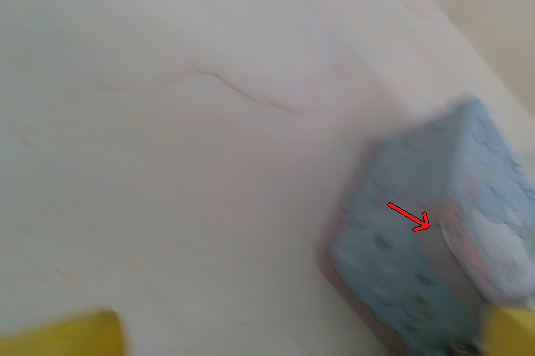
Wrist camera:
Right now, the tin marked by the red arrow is 108 mm from the gripper tips.
